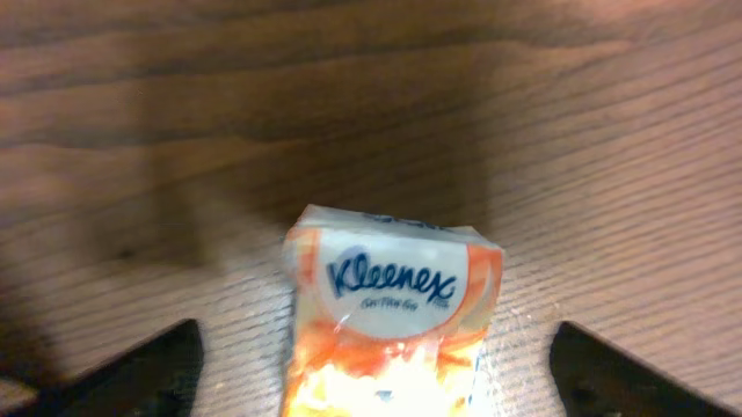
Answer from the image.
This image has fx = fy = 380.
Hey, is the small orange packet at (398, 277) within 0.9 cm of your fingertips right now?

no

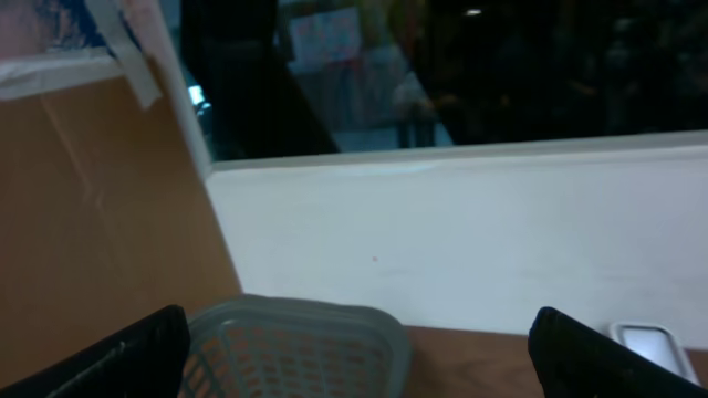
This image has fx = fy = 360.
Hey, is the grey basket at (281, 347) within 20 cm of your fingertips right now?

no

